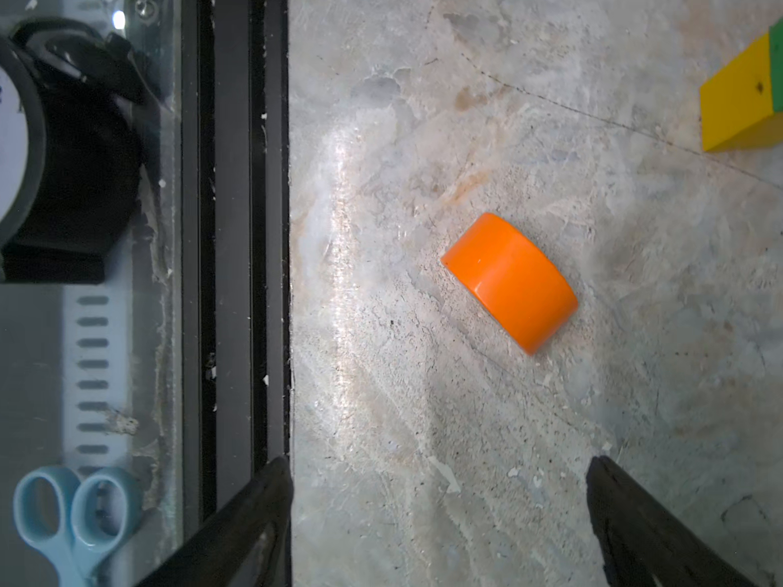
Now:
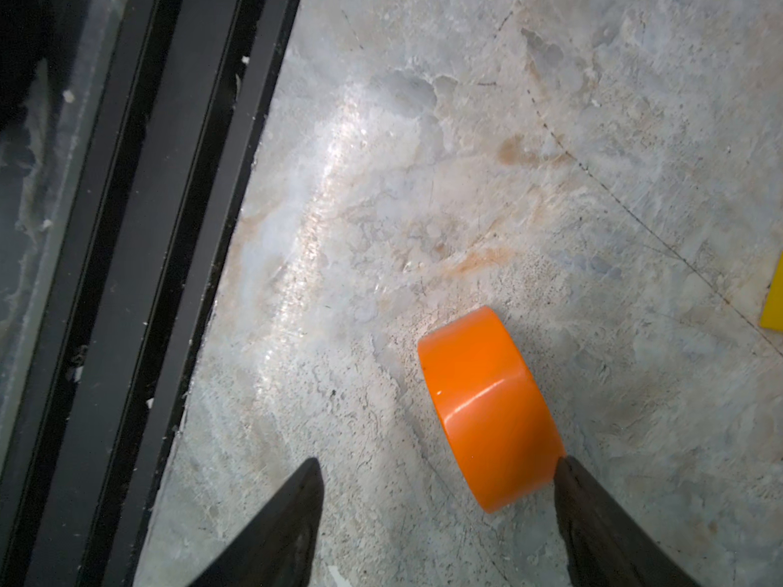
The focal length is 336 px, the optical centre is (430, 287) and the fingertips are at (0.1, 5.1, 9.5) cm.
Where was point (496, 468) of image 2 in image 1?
[530, 319]
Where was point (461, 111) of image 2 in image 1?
[419, 88]
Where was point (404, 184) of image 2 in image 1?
[395, 153]
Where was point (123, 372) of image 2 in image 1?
[243, 357]
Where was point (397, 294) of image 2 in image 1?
[415, 234]
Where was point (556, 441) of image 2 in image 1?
[572, 296]
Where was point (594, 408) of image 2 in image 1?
[593, 264]
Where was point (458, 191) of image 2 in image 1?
[435, 143]
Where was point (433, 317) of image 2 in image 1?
[447, 240]
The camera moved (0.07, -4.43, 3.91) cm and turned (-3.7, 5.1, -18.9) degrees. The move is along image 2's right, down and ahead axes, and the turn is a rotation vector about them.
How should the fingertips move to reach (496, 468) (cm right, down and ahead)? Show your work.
Match in image 1: (530, 319)
Lens distortion: small
Without the rotation = (530, 319) rotated by (3.7, -5.1, 18.9) degrees = (486, 322)
Shift in y = 322 - 468 = -146 px
Pixels from centre = 322 - 287 = 35 px
Depth = (focal length · move down - pixels from centre · move ahead) / shift = (336 · (-4.43) - 35 · 3.91) / (-146) = (-1488.48 - 136.85) / (-146) = -1625.33 / (-146) = 11.1 cm
Right of the camera ≈ 2.2 cm
Down from the camera ≈ 5.5 cm
From the fingertips = (right, down, depth) - fingertips = (2.2, 5.5, 11.1) - (0.1, 5.1, 9.5) = (2.1, 0.4, 1.6) cm
Between the fingers? maybe
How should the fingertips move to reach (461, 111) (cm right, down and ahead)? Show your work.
Match in image 1: (419, 88)
Lens distortion: small, but non-square pixels can throw off triangulation
Depth by eye ≈ 13.4 cm
Right of the camera ≈ 1.2 cm
Down from the camera ≈ -6.5 cm
From the fingertips = (right, down, depth) - fingertips = (1.2, -6.5, 13.4) - (0.1, 5.1, 9.5) = (1.1, -11.6, 3.9) cm
Between the fingers? no
